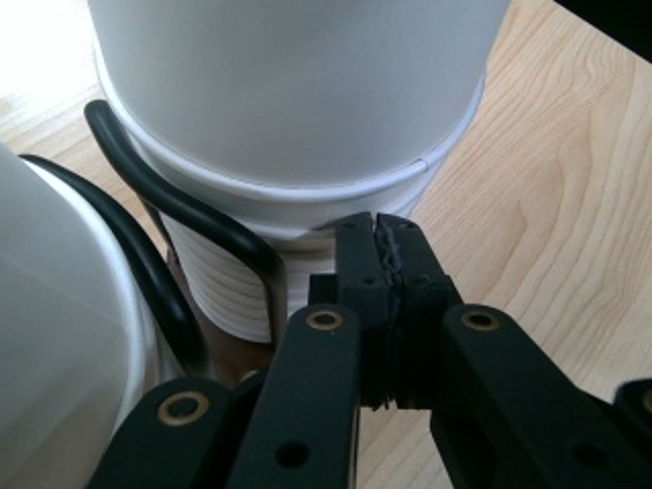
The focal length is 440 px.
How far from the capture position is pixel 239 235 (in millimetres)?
100

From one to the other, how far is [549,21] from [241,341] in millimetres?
349

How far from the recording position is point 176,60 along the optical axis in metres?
0.074

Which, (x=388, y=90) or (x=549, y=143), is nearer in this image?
(x=388, y=90)

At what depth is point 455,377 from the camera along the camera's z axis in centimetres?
7.1

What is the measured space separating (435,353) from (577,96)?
31.3 centimetres

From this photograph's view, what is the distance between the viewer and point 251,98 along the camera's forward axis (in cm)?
7.6

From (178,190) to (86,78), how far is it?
22.2cm

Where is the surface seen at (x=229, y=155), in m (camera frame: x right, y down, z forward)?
(-0.019, -0.018, 0.088)

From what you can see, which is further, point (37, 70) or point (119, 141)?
point (37, 70)

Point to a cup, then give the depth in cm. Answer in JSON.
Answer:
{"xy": [306, 188], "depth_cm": 9.5}

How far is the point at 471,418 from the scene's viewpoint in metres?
0.070

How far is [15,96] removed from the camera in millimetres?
257

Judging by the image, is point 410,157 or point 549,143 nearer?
point 410,157

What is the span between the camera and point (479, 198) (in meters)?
0.268

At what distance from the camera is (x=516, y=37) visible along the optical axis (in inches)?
13.36

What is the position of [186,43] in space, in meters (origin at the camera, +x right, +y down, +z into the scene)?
(-0.022, -0.032, 0.070)

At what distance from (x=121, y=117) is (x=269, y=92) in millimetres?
42
